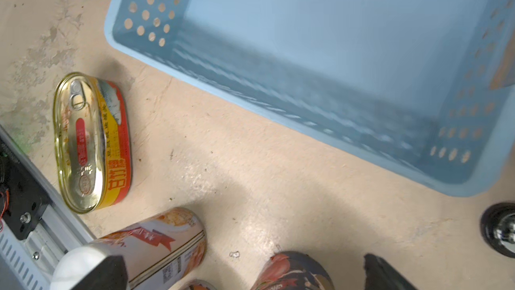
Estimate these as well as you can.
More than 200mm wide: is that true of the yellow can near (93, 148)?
no

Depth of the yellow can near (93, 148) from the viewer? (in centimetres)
It's about 29.4cm away.

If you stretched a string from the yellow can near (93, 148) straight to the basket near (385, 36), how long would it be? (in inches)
Around 12.4in, point to point.

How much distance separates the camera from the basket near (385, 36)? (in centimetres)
About 24.1cm from the camera.

